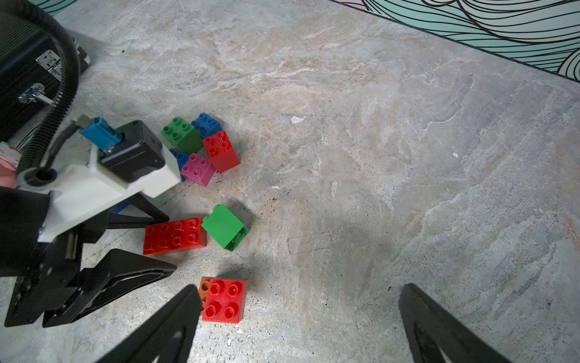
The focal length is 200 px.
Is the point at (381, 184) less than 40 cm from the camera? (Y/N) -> Y
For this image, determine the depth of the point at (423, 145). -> That's 32.0 cm.
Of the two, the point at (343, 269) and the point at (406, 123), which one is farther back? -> The farther one is the point at (406, 123).
